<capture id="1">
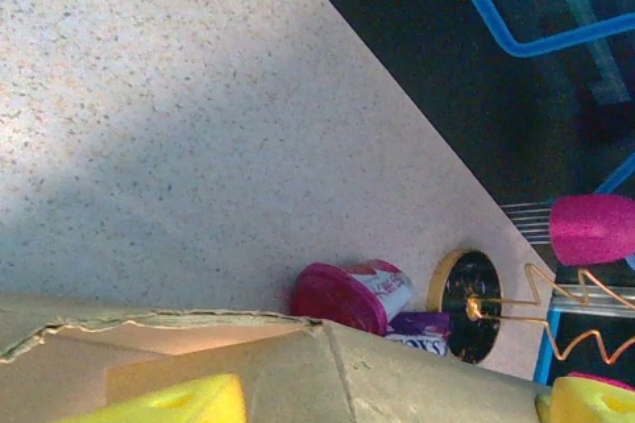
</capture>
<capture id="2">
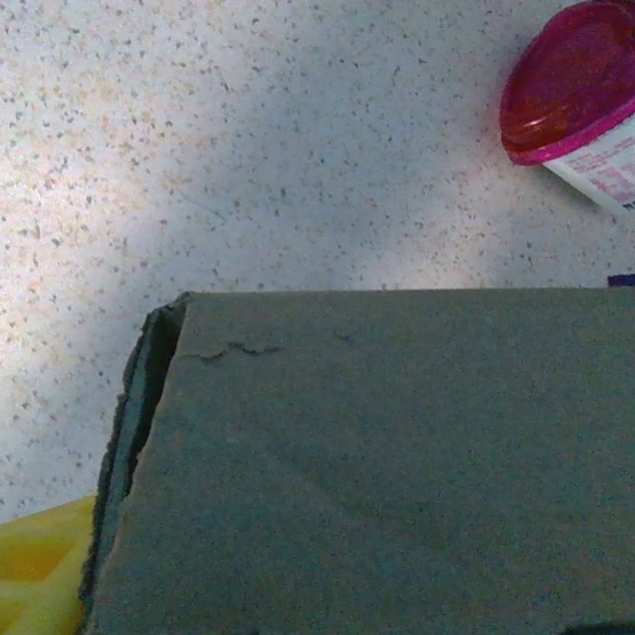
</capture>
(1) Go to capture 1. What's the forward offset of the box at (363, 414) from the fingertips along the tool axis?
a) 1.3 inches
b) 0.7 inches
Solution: b
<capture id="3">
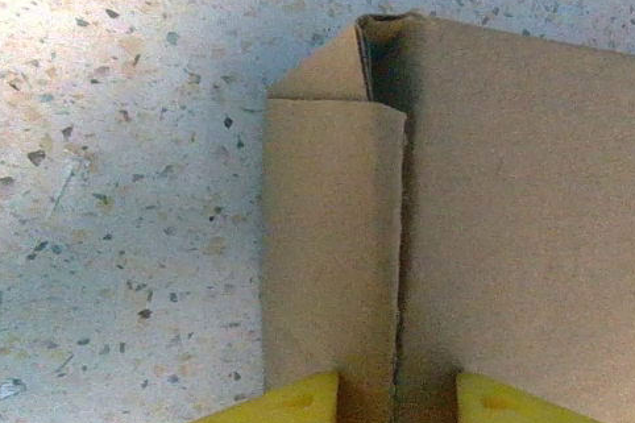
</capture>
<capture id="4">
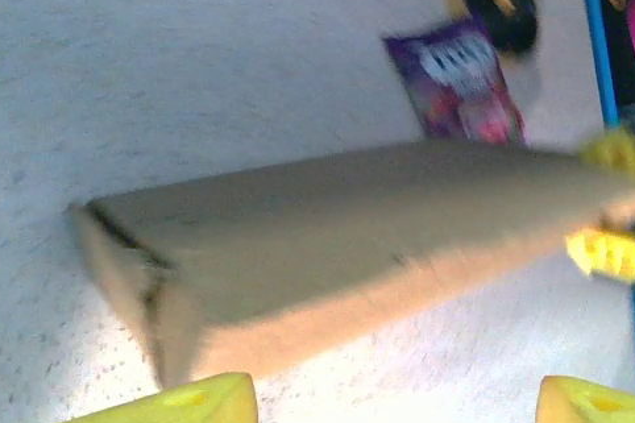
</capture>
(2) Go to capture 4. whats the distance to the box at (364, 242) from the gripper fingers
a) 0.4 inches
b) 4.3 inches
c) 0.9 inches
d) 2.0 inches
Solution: b
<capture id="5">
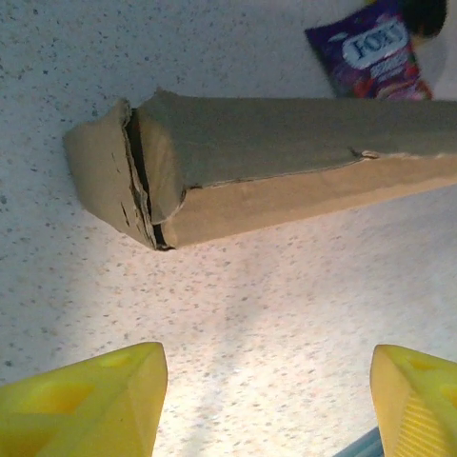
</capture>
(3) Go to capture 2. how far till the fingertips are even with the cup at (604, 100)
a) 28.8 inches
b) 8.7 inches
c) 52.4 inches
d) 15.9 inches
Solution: b
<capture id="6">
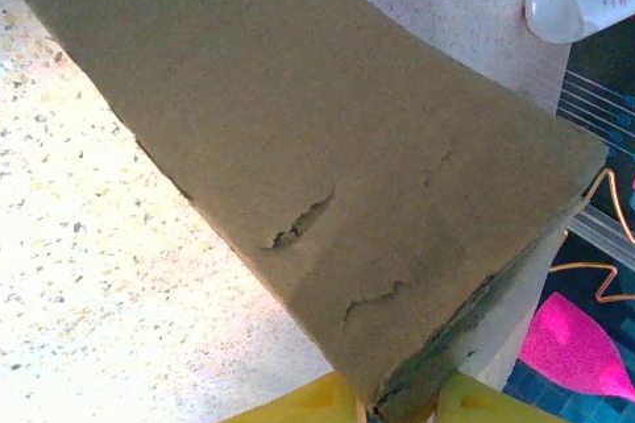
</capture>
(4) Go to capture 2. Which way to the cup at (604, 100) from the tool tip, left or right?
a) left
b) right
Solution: b
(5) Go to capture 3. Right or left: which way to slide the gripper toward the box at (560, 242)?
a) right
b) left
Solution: a
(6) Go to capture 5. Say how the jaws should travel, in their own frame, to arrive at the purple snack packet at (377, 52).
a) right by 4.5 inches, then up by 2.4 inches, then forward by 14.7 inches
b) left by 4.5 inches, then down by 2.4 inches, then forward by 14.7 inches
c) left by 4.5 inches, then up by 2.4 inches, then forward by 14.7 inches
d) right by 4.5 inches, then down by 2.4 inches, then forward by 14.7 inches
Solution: a
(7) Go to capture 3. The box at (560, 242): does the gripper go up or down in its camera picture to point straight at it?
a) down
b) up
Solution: b
